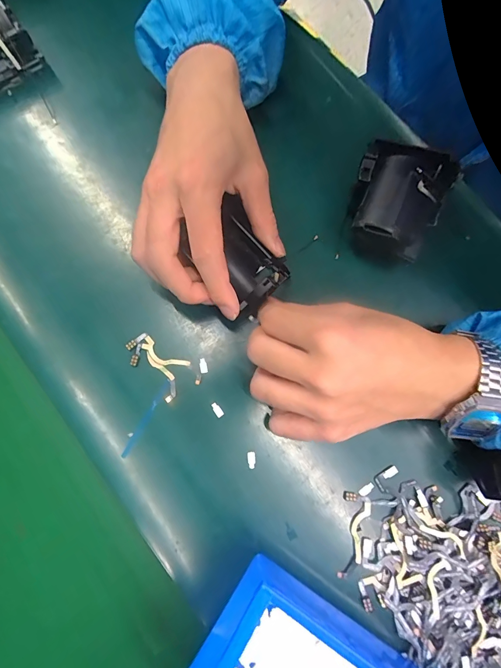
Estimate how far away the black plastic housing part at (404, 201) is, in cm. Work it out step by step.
Endpoints: (415, 146), (386, 262)
Physical size ≈ 9.2 cm
Size in pixels = √((415 − 386)² + (262 − 146)²) = 120 px
Focal length ≈ 350 px
Distance = focal length × physical size ÷ size in pixels = 350 × 9.2 ÷ 120 = 26.8 cm
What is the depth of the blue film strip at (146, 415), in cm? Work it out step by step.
Endpoints: (169, 382), (121, 457)
Physical size ≈ 6.3 cm
Size in pixels = √((169 − 121)² + (457 − 382)²) = 89 px
Distance = focal length × physical size ÷ size in pixels = 350 × 6.3 ÷ 89 = 24.8 cm
